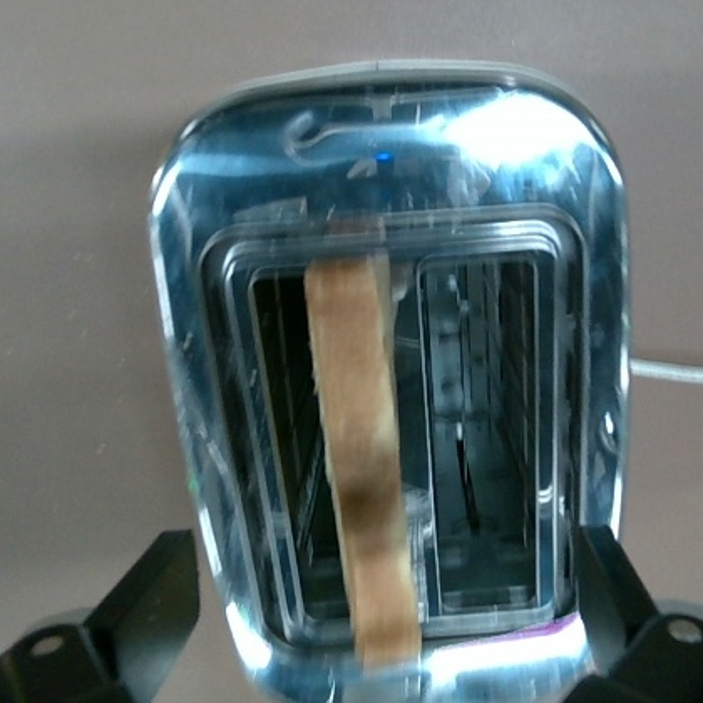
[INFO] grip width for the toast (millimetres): 22
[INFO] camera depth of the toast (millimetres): 198
